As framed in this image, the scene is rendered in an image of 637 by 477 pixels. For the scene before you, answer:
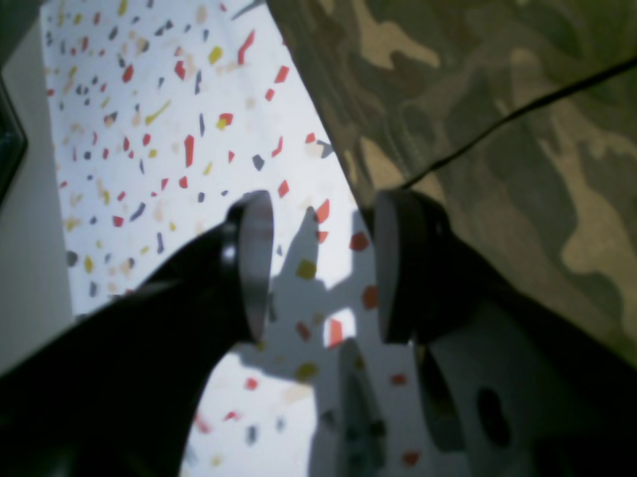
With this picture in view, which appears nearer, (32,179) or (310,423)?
(310,423)

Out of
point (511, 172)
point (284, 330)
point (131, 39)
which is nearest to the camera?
point (511, 172)

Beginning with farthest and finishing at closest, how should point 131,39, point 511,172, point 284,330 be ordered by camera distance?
point 131,39, point 284,330, point 511,172

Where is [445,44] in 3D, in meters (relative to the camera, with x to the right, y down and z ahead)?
(0.051, -0.078, 0.143)

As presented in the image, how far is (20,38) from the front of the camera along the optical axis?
41.1cm

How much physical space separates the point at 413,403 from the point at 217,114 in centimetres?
18.6

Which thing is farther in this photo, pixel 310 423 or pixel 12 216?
pixel 12 216

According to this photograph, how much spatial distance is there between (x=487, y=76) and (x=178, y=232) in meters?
0.18

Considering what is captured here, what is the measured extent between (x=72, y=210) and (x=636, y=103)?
35.0 centimetres

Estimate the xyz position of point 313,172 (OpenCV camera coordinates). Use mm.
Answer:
(-2, -32, 175)

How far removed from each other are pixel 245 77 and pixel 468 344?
18.8 centimetres

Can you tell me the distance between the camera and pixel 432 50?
0.15m

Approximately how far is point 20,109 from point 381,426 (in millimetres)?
461

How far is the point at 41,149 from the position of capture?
13.58 inches

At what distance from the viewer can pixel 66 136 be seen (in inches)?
12.63

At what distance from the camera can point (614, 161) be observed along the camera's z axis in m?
0.11

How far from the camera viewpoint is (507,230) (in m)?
0.13

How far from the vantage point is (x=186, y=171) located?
0.23 meters

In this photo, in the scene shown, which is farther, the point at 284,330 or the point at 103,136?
the point at 103,136

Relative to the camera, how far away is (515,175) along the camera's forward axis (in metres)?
0.13

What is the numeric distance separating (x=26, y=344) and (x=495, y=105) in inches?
15.13

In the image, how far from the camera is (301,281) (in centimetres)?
17.1

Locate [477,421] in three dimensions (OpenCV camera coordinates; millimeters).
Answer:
(33, 38, 73)
